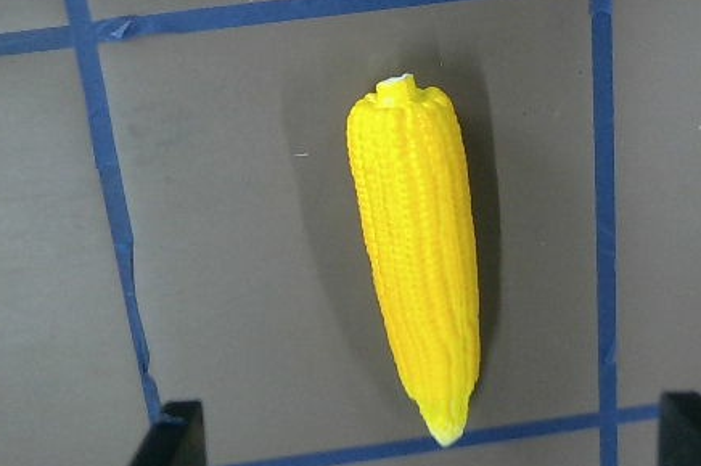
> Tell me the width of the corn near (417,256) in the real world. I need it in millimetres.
48 millimetres
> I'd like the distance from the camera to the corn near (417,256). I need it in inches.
12.9 inches
